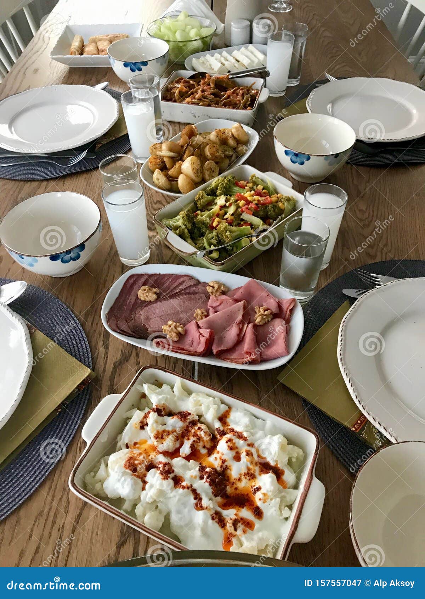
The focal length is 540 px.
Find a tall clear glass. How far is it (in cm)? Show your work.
Location: (127, 220)
Edge pixels: (119, 179), (137, 265)
Size in pixels = sqrt((137 - 119)**2 + (265 - 179)**2) = 88 px
Actual size ~ 13.9 cm
Depth = focal length * actual size / size in pixels = 540 * 13.9 / 88 = 85.3 cm
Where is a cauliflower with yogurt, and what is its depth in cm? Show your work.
Location: (202, 471)
Edge pixels: (118, 442), (292, 503)
Size in pixels = sqrt((292 - 118)**2 + (503 - 442)**2) = 184 px
Actual size ~ 20.6 cm
Depth = focal length * actual size / size in pixels = 540 * 20.6 / 184 = 60.5 cm
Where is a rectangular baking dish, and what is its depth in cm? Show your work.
Location: (115, 423)
Edge pixels: (83, 427), (324, 490)
Size in pixels = sqrt((324 - 83)**2 + (490 - 427)**2) = 249 px
Actual size ~ 27.9 cm
Depth = focal length * actual size / size in pixels = 540 * 27.9 / 249 = 60.5 cm
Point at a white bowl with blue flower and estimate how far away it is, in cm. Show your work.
Location: (312, 145)
Edge pixels: (275, 146), (353, 144)
Size in pixels = sqrt((353 - 275)**2 + (146 - 144)**2) = 78 px
Actual size ~ 14.8 cm
Depth = focal length * actual size / size in pixels = 540 * 14.8 / 78 = 102.5 cm
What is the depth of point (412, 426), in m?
0.657
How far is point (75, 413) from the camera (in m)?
0.702
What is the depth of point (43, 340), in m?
0.763
